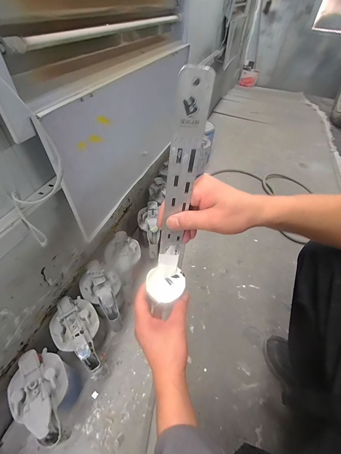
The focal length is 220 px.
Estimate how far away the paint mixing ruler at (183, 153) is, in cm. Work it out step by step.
Edges: (198, 65), (167, 262)
Actual size: about 24.9 cm
Size in the image = sqrt((198 - 167)^2 + (262 - 65)^2) = 199 px
Depth = focal length * actual size / size in the image = 220 * 24.9 / 199 = 27.5 cm
